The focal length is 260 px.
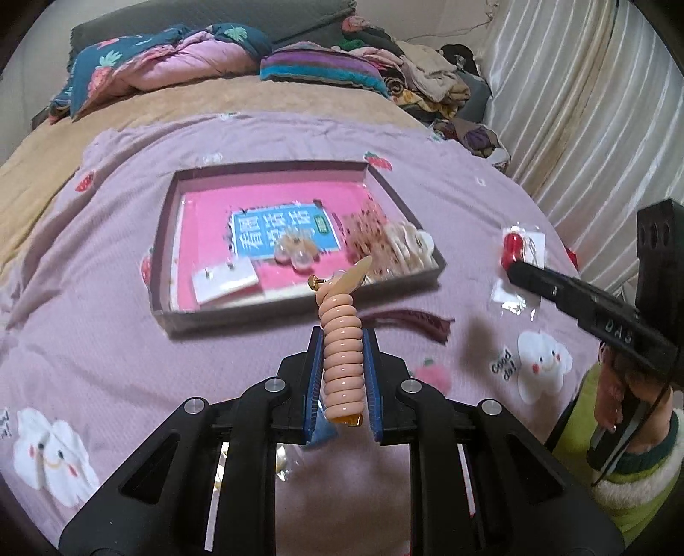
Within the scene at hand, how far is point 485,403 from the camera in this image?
0.216 feet

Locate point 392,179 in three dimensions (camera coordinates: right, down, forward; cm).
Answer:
(9.2, -16.8, 45.1)

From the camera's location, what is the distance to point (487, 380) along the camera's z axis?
23.8cm

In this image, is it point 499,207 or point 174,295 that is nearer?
point 174,295

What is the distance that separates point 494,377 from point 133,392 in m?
0.36

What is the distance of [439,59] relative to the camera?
1.35 metres

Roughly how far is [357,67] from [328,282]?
4.147ft

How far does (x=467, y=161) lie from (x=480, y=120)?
4.643 ft

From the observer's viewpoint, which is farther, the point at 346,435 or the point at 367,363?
the point at 346,435

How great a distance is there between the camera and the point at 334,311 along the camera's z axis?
120 millimetres

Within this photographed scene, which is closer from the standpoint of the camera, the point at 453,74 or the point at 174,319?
the point at 174,319

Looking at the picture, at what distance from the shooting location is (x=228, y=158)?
38.5 cm

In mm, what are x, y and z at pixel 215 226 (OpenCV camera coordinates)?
(-153, -56, 292)

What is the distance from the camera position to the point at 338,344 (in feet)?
0.36

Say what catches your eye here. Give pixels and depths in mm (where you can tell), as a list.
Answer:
- purple blanket (128,364): 166 mm
- peach curly hair tie (342,350)
- dark red tassel (410,321): 254 mm
- flat box (256,316): 220 mm
- white flower clip (412,246): 283 mm
- speckled see-through packet (366,239)

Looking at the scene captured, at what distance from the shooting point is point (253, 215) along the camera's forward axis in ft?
1.03

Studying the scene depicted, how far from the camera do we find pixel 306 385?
8.1 cm

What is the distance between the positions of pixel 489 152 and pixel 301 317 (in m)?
1.68
